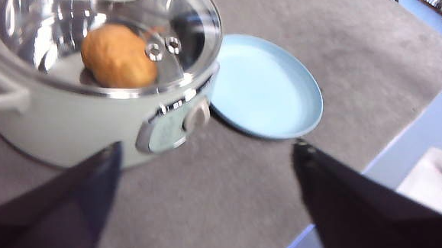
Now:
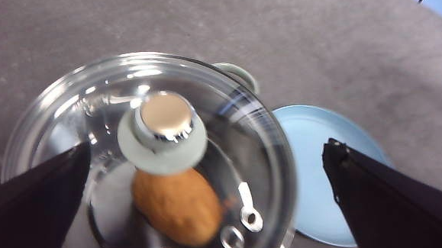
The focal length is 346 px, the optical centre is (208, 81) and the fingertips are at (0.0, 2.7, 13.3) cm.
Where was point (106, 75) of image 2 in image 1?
out of view
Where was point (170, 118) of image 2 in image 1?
out of view
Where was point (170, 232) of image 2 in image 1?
[109, 75]
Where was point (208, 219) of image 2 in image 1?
[144, 67]
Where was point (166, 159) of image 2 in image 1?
out of view
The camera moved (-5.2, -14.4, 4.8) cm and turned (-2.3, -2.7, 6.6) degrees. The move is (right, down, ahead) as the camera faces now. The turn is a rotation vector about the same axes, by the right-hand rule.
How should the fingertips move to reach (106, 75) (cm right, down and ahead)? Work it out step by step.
Same point in image 1: out of view, so can't triangulate
Depth ~ 35.1 cm
Right of the camera = (x - centre x) * depth / focal length = (106 - 208) * 35.1 / 346 = -10.3 cm
Down from the camera = (y - centre y) * depth / focal length = (75 - 81) * 35.1 / 346 = -0.6 cm
From the fingertips = (right, down, depth) - fingertips = (-10.3, -0.6, 35.1) - (0.0, 2.7, 13.3) = (-10.3, -3.3, 21.8) cm
If I closed now, would that point be between the fingertips? no
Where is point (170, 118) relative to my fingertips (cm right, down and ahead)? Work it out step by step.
Same point in image 1: out of view, so can't triangulate
Depth ~ 26.2 cm
Right of the camera = (x - centre x) * depth / focal length = (170 - 208) * 26.2 / 346 = -2.9 cm
Down from the camera = (y - centre y) * depth / focal length = (118 - 81) * 26.2 / 346 = 2.8 cm
From the fingertips = (right, down, depth) - fingertips = (-2.9, 2.8, 26.2) - (0.0, 2.7, 13.3) = (-2.9, 0.1, 12.9) cm
If I closed now, would that point be between the fingertips? no
